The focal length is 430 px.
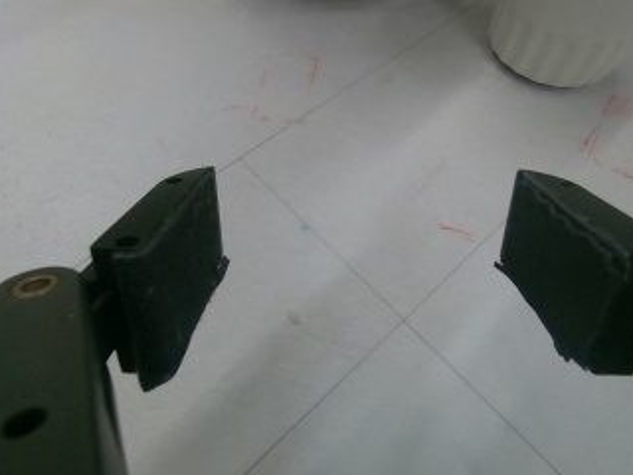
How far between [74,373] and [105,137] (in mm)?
152

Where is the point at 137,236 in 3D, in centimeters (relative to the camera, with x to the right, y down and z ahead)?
(-3.2, 0.0, 7.8)

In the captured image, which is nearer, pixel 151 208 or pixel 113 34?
pixel 151 208

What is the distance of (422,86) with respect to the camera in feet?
0.65

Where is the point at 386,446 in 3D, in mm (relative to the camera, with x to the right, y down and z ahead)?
(21, 63, 128)

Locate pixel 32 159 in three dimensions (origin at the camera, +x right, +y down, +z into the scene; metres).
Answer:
(-0.116, -0.032, 0.179)

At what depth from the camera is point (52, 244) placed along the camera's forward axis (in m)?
0.16

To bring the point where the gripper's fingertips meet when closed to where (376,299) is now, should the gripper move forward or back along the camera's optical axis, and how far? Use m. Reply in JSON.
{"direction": "forward", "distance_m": 0.042}

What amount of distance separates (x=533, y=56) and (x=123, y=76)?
0.19 m

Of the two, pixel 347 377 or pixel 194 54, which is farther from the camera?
pixel 194 54

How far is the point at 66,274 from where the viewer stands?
7.8 cm

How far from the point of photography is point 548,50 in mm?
177

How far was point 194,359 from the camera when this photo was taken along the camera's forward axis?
0.14 m

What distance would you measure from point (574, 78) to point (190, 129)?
171 mm

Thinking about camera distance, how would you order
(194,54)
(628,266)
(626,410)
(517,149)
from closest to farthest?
(628,266)
(626,410)
(517,149)
(194,54)

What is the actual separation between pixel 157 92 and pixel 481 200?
150 mm

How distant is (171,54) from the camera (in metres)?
0.21

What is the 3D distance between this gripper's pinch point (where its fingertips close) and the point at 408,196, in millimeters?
70

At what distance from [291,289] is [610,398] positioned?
0.360 ft

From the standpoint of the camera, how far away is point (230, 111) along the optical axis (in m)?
0.19

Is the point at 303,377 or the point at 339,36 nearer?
the point at 303,377

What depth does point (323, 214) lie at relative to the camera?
16.7 centimetres

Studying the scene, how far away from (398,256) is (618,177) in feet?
0.34

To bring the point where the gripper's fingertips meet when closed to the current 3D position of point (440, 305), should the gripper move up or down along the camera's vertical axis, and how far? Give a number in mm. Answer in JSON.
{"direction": "down", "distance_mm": 28}

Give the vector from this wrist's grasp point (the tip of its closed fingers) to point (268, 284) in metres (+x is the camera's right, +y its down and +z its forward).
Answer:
(-0.026, 0.021, 0.046)

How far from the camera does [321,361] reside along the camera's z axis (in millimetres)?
140

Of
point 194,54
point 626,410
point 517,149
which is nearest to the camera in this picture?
point 626,410
